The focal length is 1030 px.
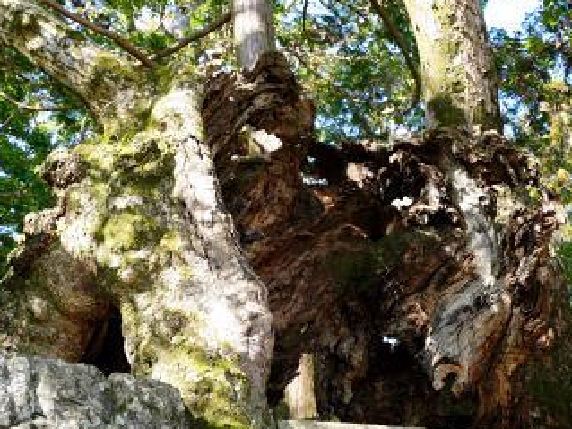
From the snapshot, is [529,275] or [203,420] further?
[529,275]

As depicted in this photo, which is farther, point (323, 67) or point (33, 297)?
point (323, 67)

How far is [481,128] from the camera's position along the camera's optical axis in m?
7.68

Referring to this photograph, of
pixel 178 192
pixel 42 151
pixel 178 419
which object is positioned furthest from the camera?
pixel 42 151

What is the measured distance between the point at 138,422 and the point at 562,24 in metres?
8.52

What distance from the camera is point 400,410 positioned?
279 inches

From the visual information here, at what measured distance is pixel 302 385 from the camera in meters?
6.84

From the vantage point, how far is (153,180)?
6.17 m

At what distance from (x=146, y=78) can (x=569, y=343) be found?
350 centimetres

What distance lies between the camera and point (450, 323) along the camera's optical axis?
6.58m

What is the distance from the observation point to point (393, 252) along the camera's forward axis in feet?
23.3

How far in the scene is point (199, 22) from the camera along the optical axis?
565 inches

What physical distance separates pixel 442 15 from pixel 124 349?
13.3 feet

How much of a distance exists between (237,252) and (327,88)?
877 centimetres

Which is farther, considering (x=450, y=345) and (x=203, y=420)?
(x=450, y=345)

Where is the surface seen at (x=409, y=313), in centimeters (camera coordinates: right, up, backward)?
(83, -66, -683)

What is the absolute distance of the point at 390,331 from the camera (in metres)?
6.89

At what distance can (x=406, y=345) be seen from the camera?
6.89 meters

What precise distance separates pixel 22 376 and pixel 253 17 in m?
4.84

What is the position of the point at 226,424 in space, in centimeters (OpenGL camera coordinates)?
(-29, -102, -504)

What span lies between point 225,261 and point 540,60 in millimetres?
6095

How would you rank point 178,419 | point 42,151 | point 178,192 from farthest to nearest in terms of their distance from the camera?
1. point 42,151
2. point 178,192
3. point 178,419

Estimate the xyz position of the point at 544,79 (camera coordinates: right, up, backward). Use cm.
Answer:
(292, 152, -1156)
